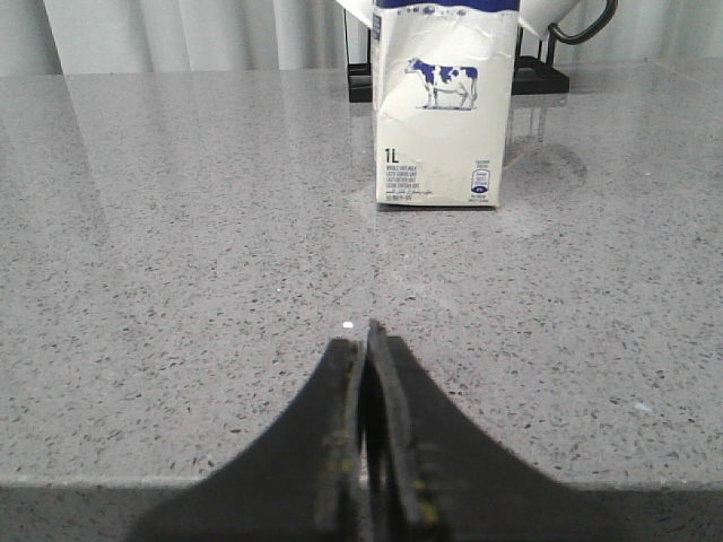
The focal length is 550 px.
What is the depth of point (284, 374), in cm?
21.2
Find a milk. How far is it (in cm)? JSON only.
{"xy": [443, 55], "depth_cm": 29.1}
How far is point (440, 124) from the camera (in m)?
0.31
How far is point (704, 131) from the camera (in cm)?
44.5
